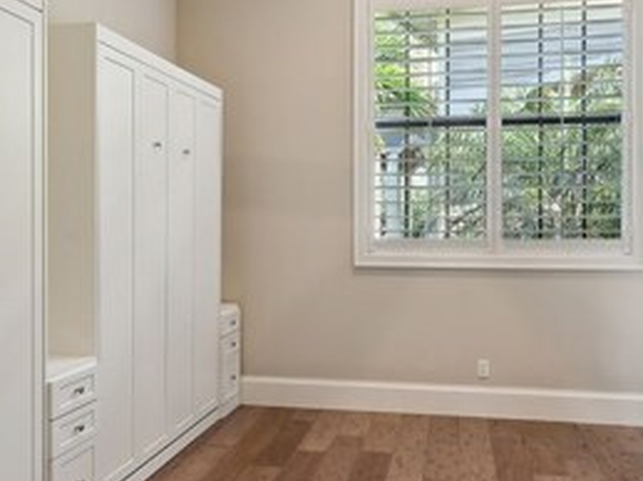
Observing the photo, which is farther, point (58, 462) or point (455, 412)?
point (455, 412)

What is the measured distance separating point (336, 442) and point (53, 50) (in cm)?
254

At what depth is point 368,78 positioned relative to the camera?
4.46m

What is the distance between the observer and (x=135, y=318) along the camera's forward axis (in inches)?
123

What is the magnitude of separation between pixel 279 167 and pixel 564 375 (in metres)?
2.32

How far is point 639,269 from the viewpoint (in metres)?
4.12

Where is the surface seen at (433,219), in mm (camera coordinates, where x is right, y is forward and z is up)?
(746, 4439, 145)

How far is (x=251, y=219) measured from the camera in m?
4.61

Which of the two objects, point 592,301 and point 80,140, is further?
point 592,301

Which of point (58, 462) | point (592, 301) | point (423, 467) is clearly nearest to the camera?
point (58, 462)

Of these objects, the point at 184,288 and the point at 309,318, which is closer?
the point at 184,288

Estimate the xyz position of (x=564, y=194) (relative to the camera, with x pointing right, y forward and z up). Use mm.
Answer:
(1563, 4265, 299)

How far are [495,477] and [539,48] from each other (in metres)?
2.66

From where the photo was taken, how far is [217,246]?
4233 mm

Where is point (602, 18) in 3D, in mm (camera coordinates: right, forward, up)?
(1775, 4181, 1411)

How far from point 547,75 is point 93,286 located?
310cm

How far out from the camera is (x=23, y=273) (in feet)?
7.73

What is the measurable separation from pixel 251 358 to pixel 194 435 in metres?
0.86

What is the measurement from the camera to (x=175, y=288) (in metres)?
3.57

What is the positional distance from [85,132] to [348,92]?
2.15 meters

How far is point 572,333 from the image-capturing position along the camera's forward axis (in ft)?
13.9

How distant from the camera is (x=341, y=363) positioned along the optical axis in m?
4.51

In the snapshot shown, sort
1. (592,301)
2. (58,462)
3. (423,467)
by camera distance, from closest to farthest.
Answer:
(58,462) → (423,467) → (592,301)
